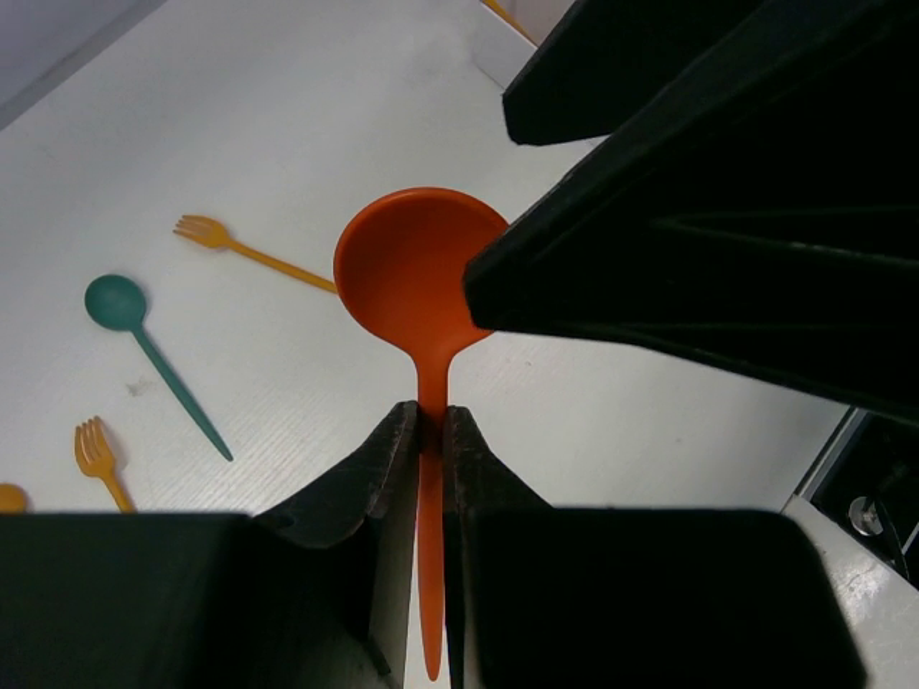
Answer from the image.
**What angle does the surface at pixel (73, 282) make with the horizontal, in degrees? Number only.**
0

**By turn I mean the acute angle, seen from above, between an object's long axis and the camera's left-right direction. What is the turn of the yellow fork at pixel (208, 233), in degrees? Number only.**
26

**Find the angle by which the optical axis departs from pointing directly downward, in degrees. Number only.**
15

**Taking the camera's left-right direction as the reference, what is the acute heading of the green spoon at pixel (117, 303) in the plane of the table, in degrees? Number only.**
46

